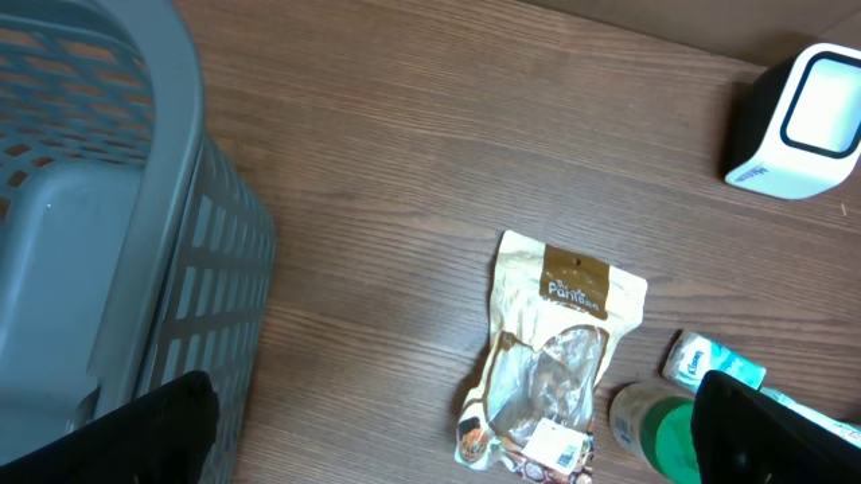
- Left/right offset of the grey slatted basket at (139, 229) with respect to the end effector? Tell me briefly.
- About 104 millimetres left, I think.
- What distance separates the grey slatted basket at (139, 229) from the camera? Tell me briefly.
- Approximately 154 millimetres.
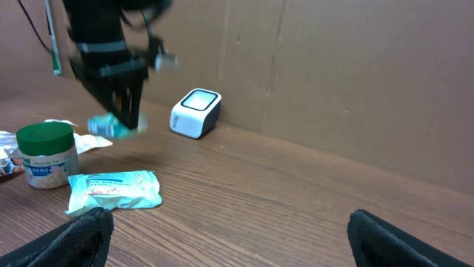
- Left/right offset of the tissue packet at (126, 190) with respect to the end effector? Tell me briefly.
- About 158 millimetres left, I think.
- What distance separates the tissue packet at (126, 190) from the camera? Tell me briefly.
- Approximately 345 millimetres.
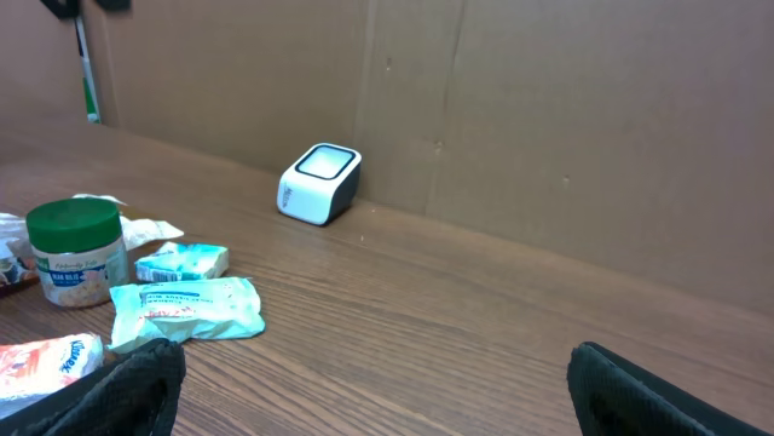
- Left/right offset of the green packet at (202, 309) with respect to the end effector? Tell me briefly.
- About 159 millimetres left, I think.
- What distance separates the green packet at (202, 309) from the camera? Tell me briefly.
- Approximately 341 millimetres.
